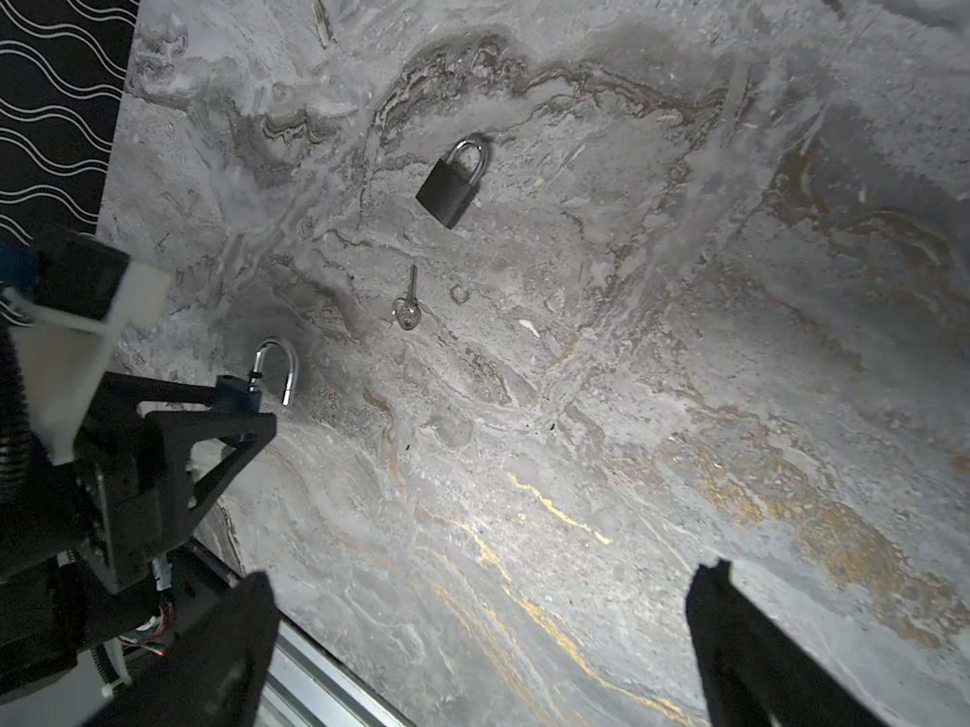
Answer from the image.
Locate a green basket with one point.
Not in view.

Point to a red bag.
Not in the image.

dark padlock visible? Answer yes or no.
Yes.

